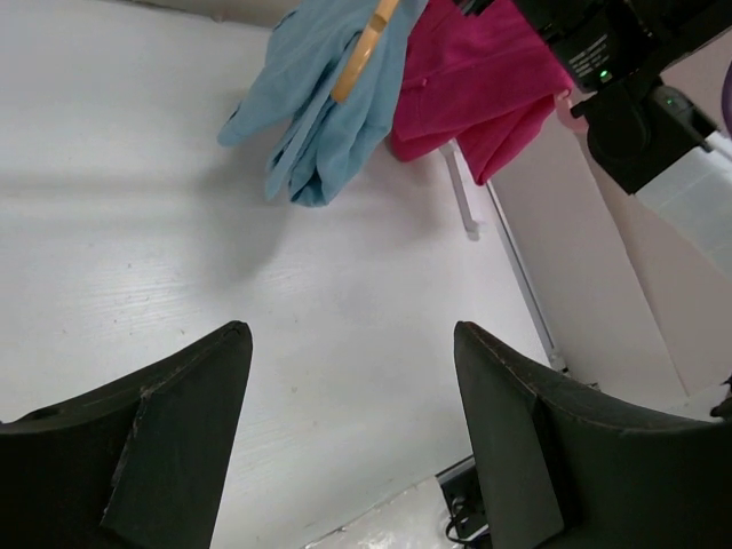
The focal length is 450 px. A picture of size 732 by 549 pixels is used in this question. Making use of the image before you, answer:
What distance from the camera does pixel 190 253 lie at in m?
0.511

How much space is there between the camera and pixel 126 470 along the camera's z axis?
0.073 m

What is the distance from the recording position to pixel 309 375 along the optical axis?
538mm

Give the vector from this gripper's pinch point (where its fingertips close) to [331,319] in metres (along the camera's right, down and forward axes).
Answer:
(-0.043, 0.034, 0.430)

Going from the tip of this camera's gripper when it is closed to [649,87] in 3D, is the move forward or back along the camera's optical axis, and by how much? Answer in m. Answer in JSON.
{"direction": "forward", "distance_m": 0.169}

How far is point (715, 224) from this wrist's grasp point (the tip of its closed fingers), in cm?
31.1

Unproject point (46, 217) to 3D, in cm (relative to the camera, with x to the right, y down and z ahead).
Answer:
(-32.5, -6.3, 44.5)

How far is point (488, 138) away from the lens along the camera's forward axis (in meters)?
0.615

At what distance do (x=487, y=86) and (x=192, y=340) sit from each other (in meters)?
0.458

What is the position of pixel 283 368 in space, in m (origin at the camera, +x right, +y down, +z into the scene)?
(-0.101, 0.103, 0.524)

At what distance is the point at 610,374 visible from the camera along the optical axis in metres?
0.789

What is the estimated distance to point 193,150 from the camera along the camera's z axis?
55.7 centimetres

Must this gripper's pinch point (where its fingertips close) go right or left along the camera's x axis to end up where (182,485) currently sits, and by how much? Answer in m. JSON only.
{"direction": "left", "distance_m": 0.034}

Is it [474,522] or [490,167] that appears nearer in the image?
[474,522]

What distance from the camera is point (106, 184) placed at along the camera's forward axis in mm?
488

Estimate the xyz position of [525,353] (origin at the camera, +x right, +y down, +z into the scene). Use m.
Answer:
(0.264, 0.123, 0.754)

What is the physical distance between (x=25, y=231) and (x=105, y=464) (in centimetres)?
47.6

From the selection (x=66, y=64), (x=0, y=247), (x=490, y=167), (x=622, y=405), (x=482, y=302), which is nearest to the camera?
(x=622, y=405)

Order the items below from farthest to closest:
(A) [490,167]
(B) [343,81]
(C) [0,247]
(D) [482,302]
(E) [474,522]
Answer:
(D) [482,302]
(A) [490,167]
(E) [474,522]
(C) [0,247]
(B) [343,81]

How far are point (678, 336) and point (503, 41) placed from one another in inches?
21.25

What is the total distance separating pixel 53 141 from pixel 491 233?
25.95 inches

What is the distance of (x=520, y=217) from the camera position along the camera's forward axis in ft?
2.846

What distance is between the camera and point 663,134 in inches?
12.42

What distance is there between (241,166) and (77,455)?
56.9 centimetres

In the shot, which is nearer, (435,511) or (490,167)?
(435,511)

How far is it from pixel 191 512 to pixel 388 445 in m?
0.492

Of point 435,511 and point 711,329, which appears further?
point 711,329
